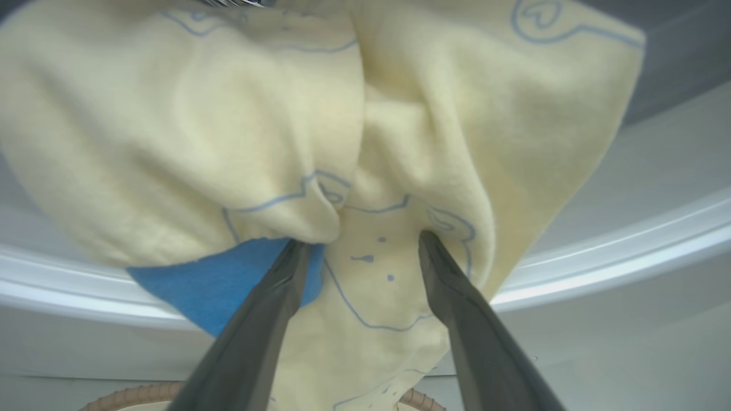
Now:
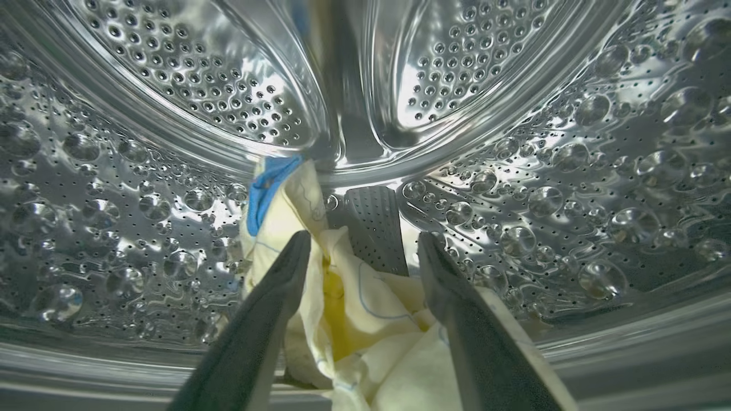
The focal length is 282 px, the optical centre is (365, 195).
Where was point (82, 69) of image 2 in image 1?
out of view
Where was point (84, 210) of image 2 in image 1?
out of view
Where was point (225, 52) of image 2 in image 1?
out of view
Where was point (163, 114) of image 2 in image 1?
out of view
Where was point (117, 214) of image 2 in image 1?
out of view
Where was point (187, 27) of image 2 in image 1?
out of view
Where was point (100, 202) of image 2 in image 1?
out of view
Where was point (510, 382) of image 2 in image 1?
on the gripper
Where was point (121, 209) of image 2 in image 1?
out of view
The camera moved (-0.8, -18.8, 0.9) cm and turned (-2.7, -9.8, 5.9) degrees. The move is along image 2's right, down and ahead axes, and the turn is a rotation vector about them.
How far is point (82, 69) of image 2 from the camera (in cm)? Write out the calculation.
In image 1: out of view, so can't triangulate
Depth ~ 22.5 cm
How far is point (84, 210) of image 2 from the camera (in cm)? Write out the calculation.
In image 1: out of view, so can't triangulate
Depth ~ 20.0 cm
